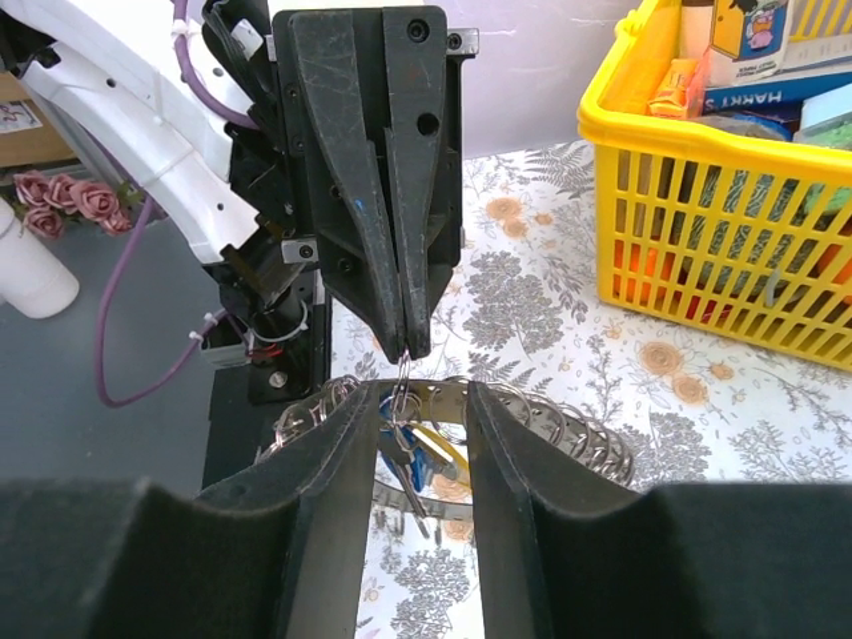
The gripper's remaining advance to be level with the basket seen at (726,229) is 24.1 cm.
The sideways correction needed to align the end effector with the basket is 23.7 cm to the right.
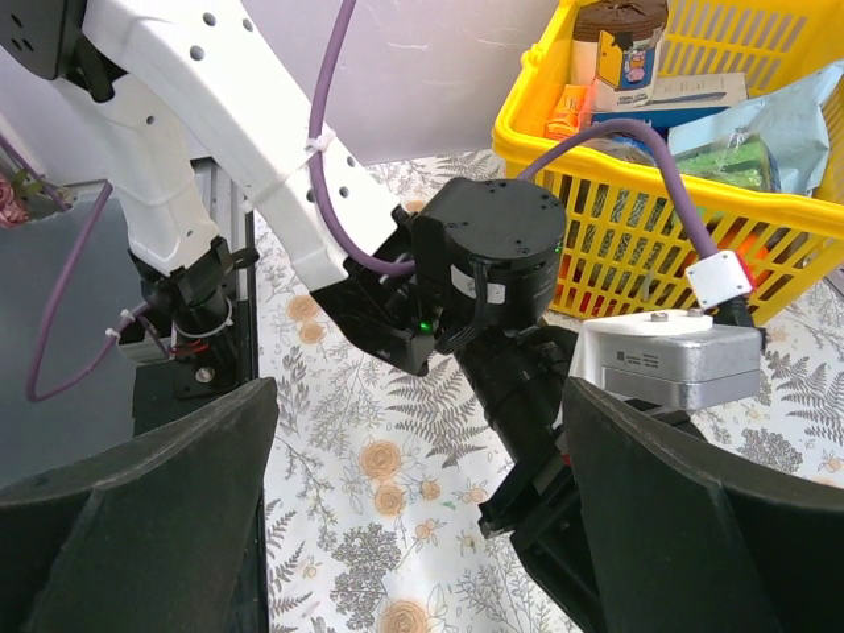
The gripper's remaining advance to be level with the basket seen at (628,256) is 28.4 cm.
The sideways correction needed to align the end effector with the basket is 19.6 cm to the right.
